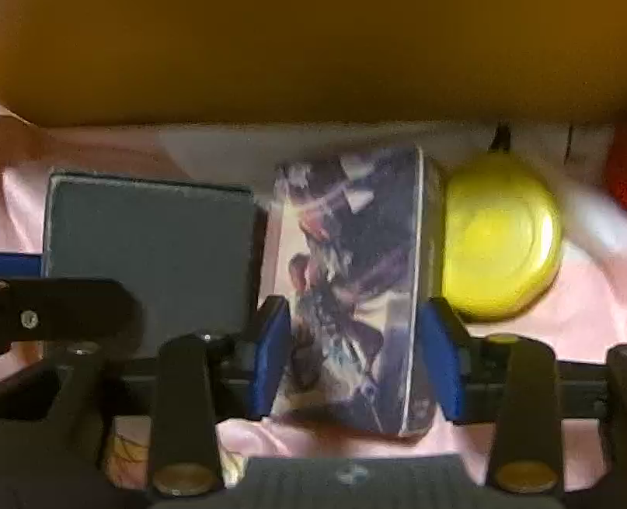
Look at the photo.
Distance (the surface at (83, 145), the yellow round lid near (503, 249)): 19 centimetres
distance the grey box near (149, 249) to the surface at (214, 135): 7 centimetres
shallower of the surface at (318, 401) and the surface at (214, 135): the surface at (318, 401)
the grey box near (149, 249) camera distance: 18 centimetres
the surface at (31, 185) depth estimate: 25 centimetres
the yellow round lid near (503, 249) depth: 17 centimetres
